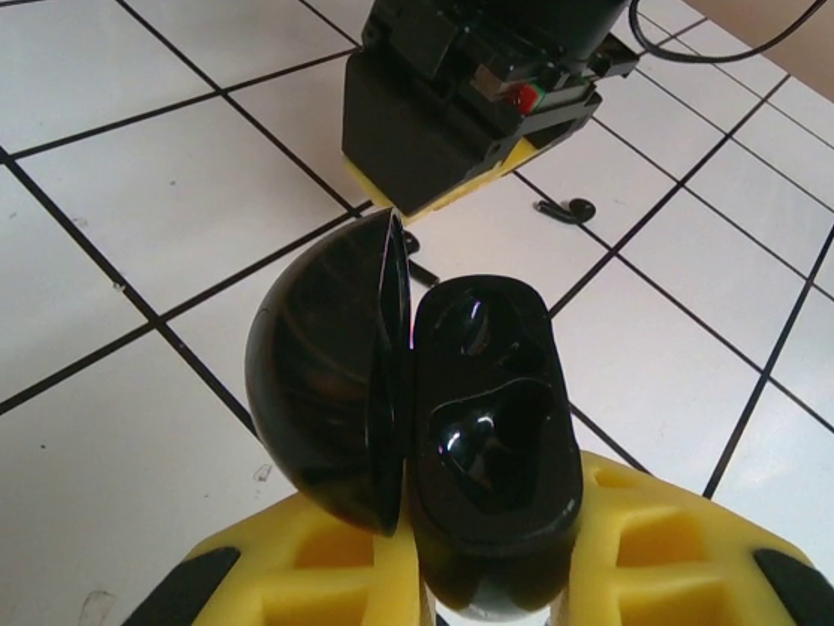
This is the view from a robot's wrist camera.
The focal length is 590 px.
**Is the width of the glossy black charging case located at (x=451, y=412) too great for fingers that open to 10 cm?**
no

**Which way along the image's horizontal axis does the dark earbud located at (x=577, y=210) need to go to meet the glossy black charging case located at (x=451, y=412)? Reply with left or right.**
left

**Seen from the camera, does the glossy black charging case located at (x=451, y=412) appear closer or farther than the dark earbud?**
closer

